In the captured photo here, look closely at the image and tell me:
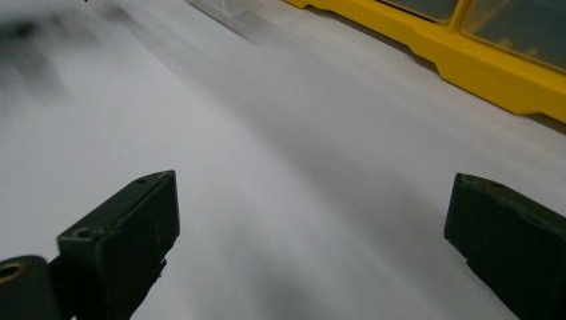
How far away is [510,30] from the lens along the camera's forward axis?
166 millimetres

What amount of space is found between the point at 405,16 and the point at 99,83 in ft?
0.765

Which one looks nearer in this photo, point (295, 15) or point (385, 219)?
point (385, 219)

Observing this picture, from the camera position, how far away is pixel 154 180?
0.262 ft

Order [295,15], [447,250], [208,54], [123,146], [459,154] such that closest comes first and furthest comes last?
[447,250], [459,154], [123,146], [208,54], [295,15]

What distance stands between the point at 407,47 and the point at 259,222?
17.3 centimetres

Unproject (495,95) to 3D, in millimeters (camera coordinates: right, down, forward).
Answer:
(128, -39, 172)

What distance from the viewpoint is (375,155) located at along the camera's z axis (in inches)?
6.34

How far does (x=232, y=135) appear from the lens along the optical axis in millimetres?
179

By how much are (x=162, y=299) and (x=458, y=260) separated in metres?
0.130

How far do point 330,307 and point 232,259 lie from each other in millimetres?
47

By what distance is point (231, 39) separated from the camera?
0.245m

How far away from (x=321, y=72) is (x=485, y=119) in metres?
0.107

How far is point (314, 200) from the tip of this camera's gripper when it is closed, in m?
0.038

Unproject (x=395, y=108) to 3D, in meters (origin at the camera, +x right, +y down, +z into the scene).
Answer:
(0.071, -0.032, 0.181)

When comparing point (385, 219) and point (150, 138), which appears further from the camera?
point (150, 138)

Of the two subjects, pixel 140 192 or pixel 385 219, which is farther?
pixel 385 219

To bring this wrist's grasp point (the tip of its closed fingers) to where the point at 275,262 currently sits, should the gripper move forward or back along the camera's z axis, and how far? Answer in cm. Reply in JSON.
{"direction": "forward", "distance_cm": 1.9}

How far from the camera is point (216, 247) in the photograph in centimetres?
13.8

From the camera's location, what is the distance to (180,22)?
0.889 feet

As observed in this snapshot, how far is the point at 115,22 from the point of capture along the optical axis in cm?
28.4

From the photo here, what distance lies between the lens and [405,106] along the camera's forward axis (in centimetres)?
18.2

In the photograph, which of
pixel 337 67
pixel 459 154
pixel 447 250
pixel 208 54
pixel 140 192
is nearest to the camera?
pixel 140 192

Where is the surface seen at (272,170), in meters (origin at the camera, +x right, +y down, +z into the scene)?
(-0.005, 0.006, 0.161)

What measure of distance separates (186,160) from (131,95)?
3.29 inches

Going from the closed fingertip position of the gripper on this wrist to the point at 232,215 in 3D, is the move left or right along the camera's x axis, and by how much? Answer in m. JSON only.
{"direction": "left", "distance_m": 0.034}

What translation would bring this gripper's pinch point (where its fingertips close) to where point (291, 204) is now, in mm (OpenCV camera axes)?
(-4, 16, 35)
